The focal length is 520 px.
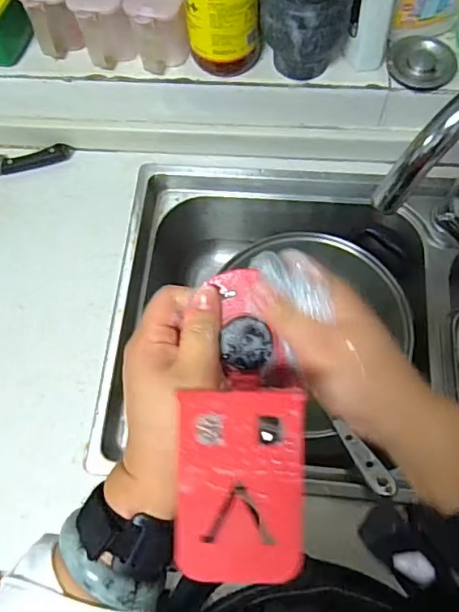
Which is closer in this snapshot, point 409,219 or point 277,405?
point 277,405

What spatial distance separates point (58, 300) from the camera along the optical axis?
70.9 cm

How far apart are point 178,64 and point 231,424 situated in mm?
548

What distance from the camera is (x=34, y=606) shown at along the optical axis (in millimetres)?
292

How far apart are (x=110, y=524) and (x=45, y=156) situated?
2.081 feet

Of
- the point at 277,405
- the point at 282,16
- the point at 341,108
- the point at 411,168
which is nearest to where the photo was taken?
the point at 277,405

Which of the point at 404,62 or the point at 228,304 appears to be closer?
the point at 228,304

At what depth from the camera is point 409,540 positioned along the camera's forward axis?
0.301 meters

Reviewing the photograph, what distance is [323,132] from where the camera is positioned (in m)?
0.716

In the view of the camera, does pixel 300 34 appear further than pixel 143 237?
No

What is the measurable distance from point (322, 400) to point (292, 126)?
0.535 meters

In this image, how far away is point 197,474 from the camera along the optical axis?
0.249 meters

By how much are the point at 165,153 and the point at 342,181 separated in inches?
10.37

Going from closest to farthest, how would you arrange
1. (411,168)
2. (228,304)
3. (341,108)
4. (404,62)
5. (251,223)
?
1. (228,304)
2. (411,168)
3. (404,62)
4. (341,108)
5. (251,223)

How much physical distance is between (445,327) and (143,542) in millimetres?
506

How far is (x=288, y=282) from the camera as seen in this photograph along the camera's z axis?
0.972 feet

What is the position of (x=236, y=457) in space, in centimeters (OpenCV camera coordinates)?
(0.3, 7.1, 24.8)

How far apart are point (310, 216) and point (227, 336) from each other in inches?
19.72

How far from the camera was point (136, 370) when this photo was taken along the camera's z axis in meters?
0.298

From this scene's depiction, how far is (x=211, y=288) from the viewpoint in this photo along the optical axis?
1.029 feet

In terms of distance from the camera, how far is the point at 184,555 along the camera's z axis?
0.250 meters

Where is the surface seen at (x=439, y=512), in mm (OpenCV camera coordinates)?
(117, 114, 292)

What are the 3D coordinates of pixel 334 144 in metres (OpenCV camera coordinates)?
(0.147, -0.225, 0.714)
